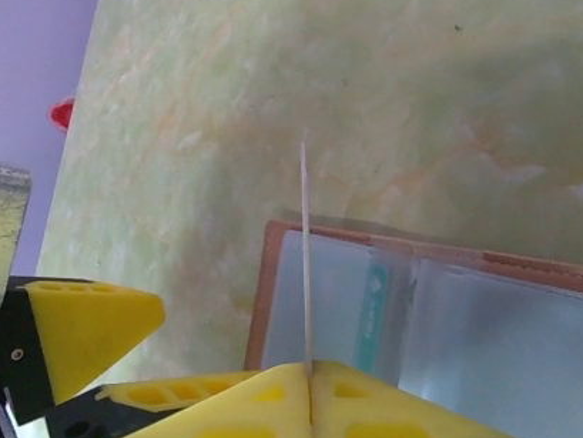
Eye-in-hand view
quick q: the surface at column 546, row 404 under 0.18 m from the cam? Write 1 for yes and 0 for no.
1
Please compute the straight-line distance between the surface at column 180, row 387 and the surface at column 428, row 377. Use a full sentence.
Taking depth into account, the surface at column 180, row 387 and the surface at column 428, row 377 are 0.07 m apart.
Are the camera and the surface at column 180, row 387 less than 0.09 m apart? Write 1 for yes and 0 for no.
0
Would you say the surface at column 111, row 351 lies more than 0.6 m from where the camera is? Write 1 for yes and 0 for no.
0
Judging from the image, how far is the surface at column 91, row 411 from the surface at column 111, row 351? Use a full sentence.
The surface at column 91, row 411 and the surface at column 111, row 351 sit about 0.12 m from each other.
